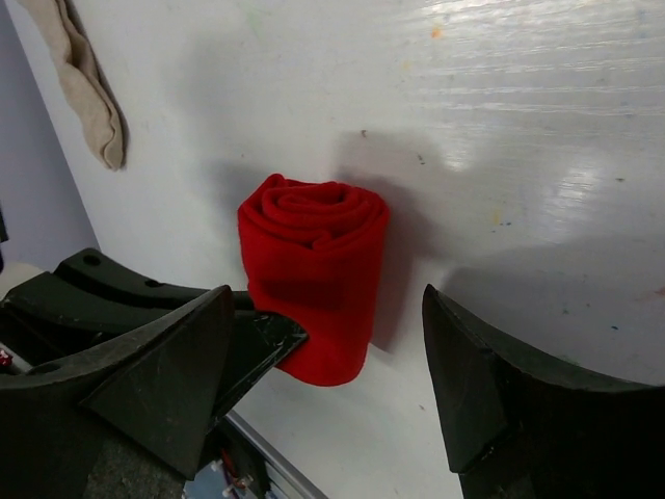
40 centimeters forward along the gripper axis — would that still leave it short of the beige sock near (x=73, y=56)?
No.
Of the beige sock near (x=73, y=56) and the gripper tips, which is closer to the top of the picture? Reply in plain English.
The beige sock near (x=73, y=56) is closer to the top edge than the gripper tips.
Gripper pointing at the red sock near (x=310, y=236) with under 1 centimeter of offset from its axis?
No.
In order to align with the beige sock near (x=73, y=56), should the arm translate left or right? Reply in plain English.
I'd say left.
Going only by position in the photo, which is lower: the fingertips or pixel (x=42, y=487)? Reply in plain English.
In the photo, pixel (x=42, y=487) appears lower than the fingertips.
